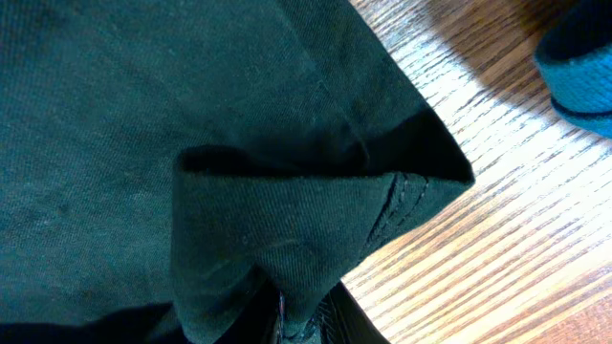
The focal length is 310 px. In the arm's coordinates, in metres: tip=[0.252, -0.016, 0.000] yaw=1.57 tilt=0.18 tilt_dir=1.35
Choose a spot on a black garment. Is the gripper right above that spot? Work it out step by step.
Black garment: at (258, 89)
Going straight down, the gripper lands at: (295, 251)
Gap right in the image ≈ -0.009 m
Gap up in the image ≈ 0.056 m
Image right, in the arm's axes = (cos(yaw), sin(yaw)) = (cos(1.57), sin(1.57)) = (0.001, 1.000)
Image up, in the arm's axes = (-sin(yaw), cos(yaw)) = (-1.000, 0.001)
Move = gap right × image right + gap up × image up = -0.009 × (0.001, 1.000) + 0.056 × (-1.000, 0.001) = (-0.056, -0.009) m
Goal = tip + move = (0.252, -0.016) + (-0.056, -0.009) = (0.196, -0.025) m
Distance to move = √((-0.056)² + (-0.009)²) = 0.057 m
Lined up (within 0.02 m)? 0.057 ≥ 0.02, so no
